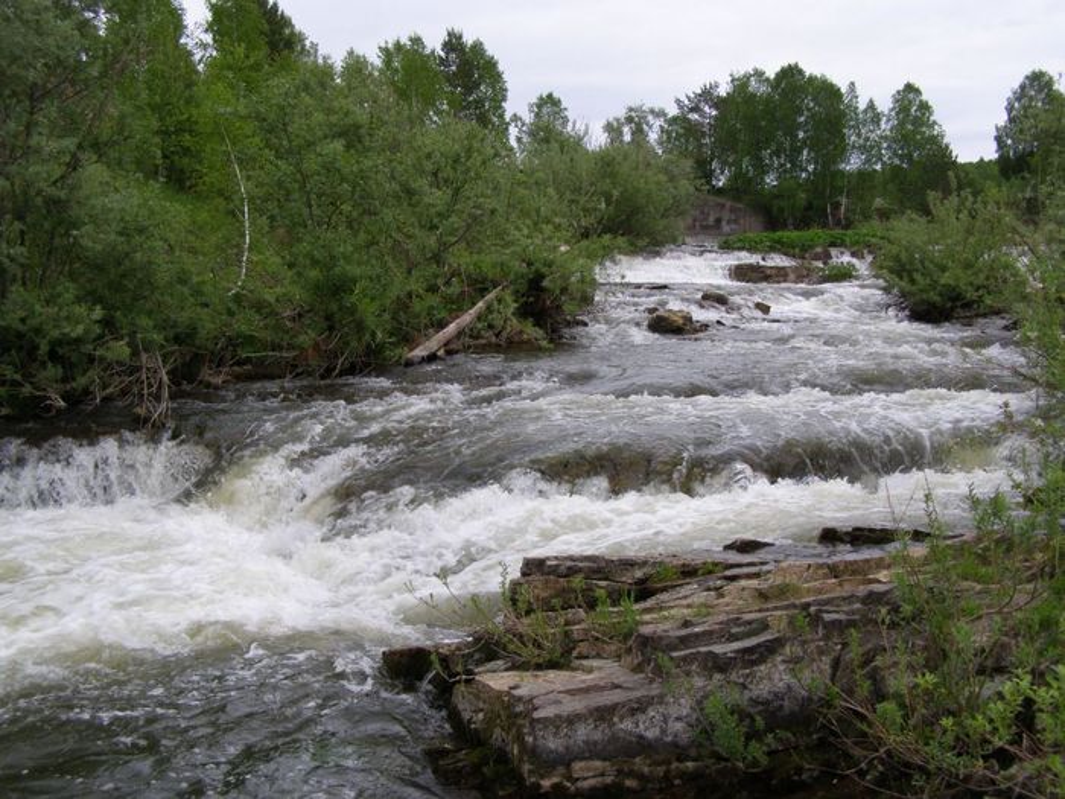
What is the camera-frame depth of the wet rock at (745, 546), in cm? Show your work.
Opposite edges: (723, 545), (773, 545)
Real size across the view ≈ 37.1 cm
Size in pixels = 773 - 723 = 50 px
Focal length ≈ 930 px
Distance = focal length · real size / size in pixels = 930 · 37.1 / 50 = 690.1 cm
